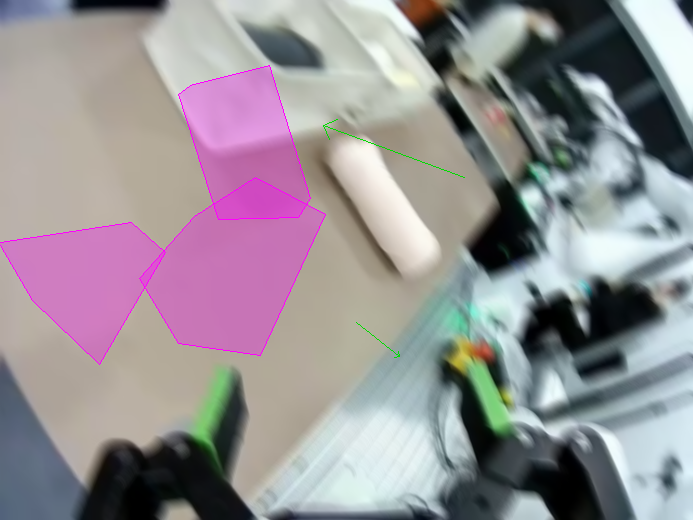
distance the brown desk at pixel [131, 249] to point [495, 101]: 2.57 m
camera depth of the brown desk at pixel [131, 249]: 0.32 m
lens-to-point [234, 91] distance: 0.39 m
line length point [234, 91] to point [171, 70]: 0.11 m
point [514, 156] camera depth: 2.09 m
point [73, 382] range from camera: 0.24 m
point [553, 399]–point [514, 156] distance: 1.46 m
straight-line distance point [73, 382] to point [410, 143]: 0.78 m
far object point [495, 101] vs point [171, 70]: Point [495, 101]
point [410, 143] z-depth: 0.84 m
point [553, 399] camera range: 1.16 m
